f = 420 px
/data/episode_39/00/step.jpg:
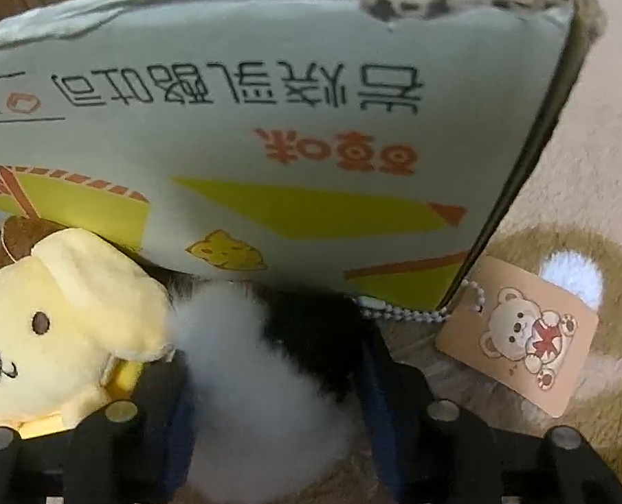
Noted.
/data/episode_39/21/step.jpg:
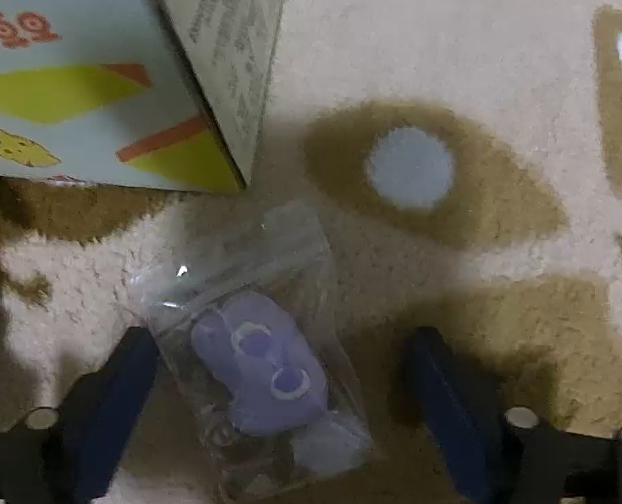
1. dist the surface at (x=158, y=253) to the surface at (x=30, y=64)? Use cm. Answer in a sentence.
Between the surface at (x=158, y=253) and the surface at (x=30, y=64), the distance is 7.6 centimeters.
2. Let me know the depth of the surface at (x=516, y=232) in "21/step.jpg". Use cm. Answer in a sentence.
The depth of the surface at (x=516, y=232) in "21/step.jpg" is 12.3 centimeters.
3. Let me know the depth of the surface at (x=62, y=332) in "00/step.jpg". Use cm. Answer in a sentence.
Relative to the camera, the surface at (x=62, y=332) in "00/step.jpg" sits at a depth of 10.1 centimeters.
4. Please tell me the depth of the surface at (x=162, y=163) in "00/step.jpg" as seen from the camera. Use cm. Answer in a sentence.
The scene depth at the surface at (x=162, y=163) in "00/step.jpg" is 7.6 centimeters.
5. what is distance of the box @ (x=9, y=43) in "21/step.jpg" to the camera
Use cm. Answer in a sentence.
The camera is separated from the box @ (x=9, y=43) in "21/step.jpg" by 4.9 centimeters.
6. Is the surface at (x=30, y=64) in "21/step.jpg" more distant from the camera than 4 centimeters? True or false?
true
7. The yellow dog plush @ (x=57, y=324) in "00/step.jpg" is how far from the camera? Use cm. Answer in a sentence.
The estimated depth of the yellow dog plush @ (x=57, y=324) in "00/step.jpg" from the camera is 10.1 centimeters.
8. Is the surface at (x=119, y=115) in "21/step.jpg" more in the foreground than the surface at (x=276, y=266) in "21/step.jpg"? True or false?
true
